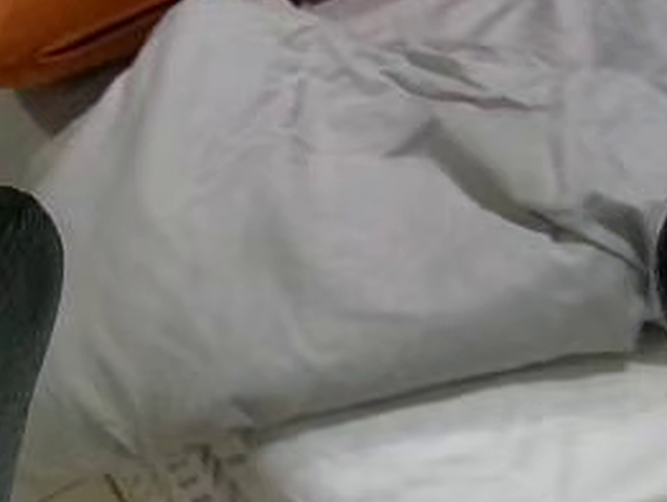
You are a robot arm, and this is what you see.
> Estimate depth: point (553, 375).
44.7 cm.
> Find the depth of point (75, 123).
66.9 cm.
> Of the two, point (609, 34) and point (80, 391), which is closest to the camera?
Point (80, 391).
> which is deeper point (151, 243) or point (123, 26)
Point (123, 26).
